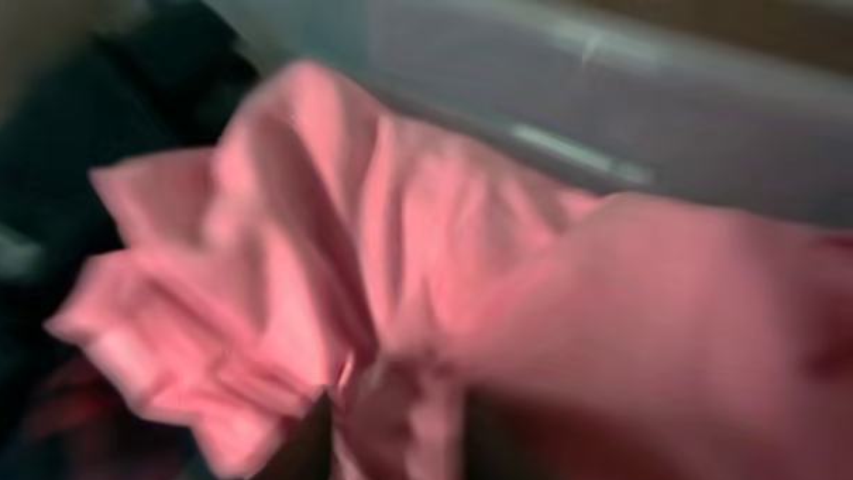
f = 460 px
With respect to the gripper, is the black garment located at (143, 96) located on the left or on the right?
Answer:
Going by the photo, left.
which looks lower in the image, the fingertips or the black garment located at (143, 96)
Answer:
The fingertips are lower in the image.
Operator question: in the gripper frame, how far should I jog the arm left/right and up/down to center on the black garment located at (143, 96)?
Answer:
Move the gripper 9.0 cm to the left and 5.5 cm up.
